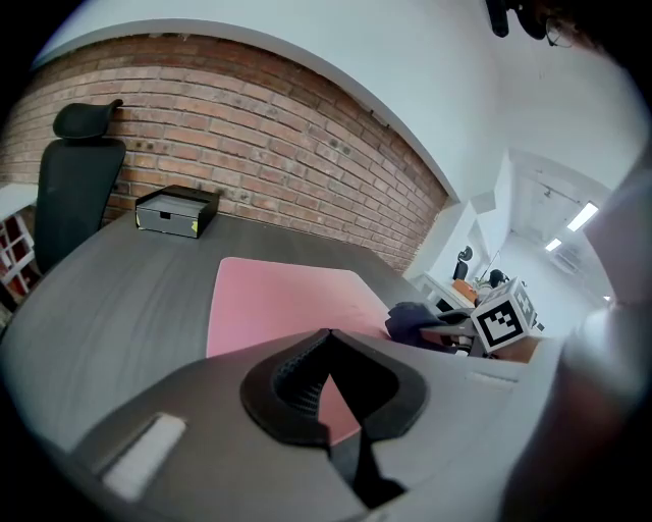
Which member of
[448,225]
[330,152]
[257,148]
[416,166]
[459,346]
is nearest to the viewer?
[459,346]

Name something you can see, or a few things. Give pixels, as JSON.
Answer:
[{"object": "low black box", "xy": [176, 212]}]

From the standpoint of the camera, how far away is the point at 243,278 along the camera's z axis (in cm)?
31.4

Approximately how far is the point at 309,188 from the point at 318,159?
0.134m

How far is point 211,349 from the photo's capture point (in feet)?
0.535

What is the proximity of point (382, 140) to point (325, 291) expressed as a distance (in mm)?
802

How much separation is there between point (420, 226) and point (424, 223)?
55mm

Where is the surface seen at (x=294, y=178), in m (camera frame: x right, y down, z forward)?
(-0.143, -0.334, 0.618)

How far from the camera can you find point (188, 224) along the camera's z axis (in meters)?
0.325

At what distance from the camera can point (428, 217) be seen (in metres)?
1.143

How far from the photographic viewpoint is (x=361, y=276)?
571mm

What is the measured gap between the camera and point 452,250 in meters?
1.219

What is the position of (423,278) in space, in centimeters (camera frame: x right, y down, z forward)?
(79.4, 19.0, 115.7)

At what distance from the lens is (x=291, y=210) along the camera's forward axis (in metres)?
0.684

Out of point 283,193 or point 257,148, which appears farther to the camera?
point 283,193

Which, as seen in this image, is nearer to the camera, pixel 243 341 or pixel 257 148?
pixel 243 341

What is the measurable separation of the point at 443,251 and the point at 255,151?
1.482m

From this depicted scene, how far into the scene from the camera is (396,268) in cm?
130.2
